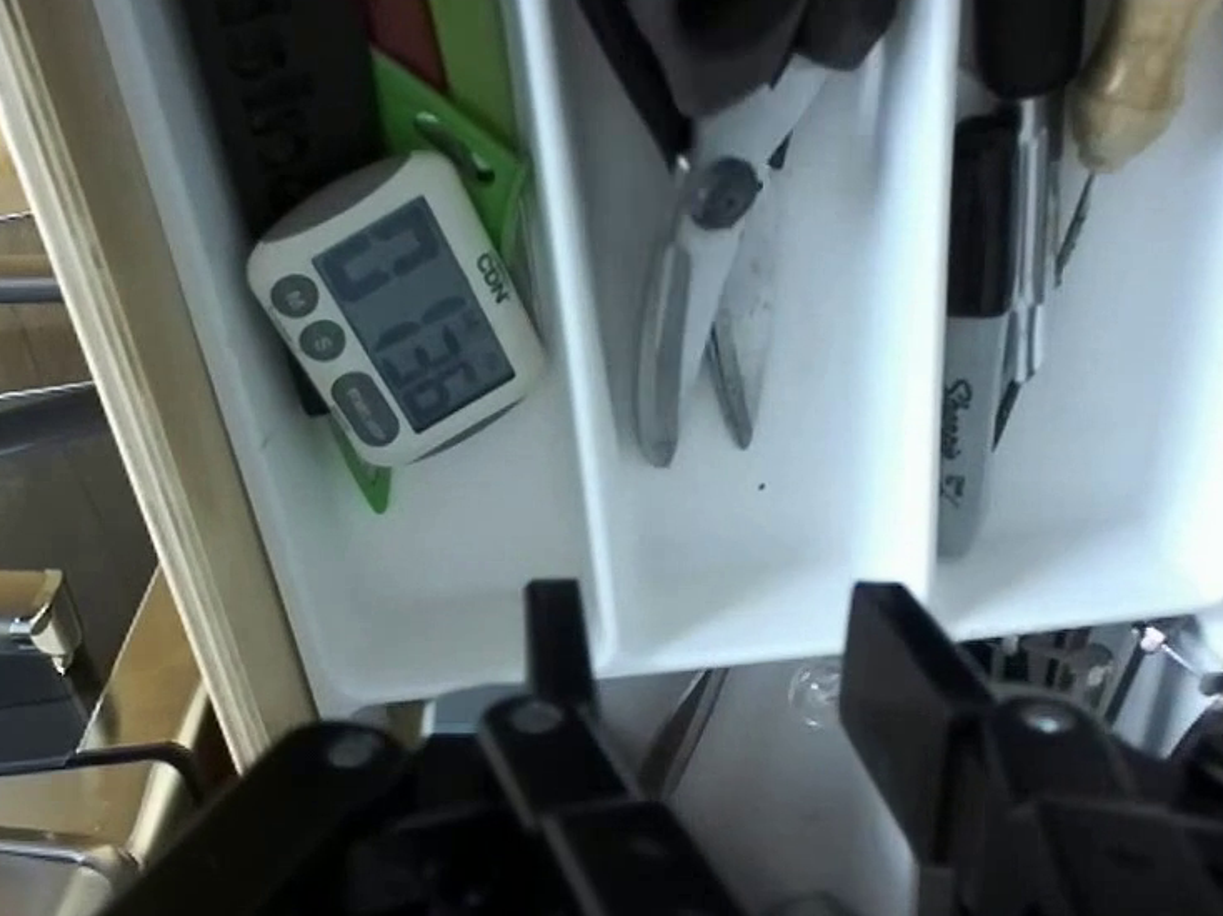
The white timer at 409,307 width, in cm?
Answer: 6.3 cm
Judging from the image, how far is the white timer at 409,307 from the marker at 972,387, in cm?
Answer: 16.3 cm
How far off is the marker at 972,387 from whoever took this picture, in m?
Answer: 0.352 m
